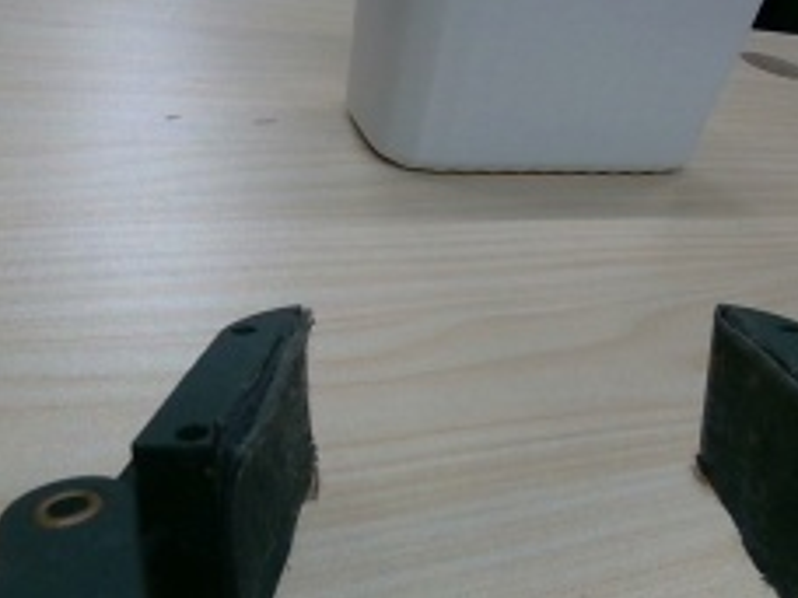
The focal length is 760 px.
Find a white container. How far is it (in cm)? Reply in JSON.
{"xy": [558, 1], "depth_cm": 24.8}
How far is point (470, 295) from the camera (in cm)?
22.2
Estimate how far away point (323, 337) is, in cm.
19.5
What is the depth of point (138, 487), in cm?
6.9
